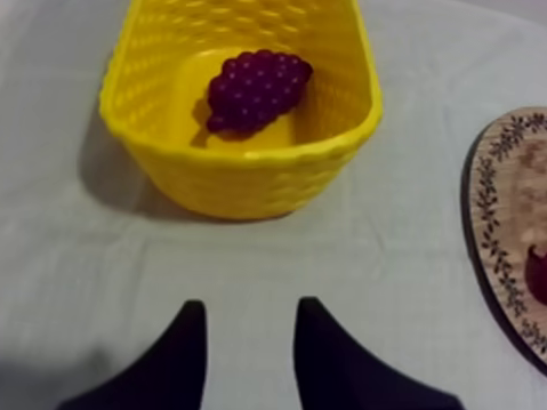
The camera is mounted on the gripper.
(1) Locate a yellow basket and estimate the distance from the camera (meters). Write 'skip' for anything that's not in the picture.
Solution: <234, 179>, 0.274 metres
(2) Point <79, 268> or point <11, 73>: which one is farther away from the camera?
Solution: Point <11, 73>.
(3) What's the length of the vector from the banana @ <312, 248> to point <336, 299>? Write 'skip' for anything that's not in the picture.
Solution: skip
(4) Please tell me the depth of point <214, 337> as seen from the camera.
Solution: Around 0.309 metres.
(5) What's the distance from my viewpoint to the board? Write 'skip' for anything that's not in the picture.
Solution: Around 0.361 metres.
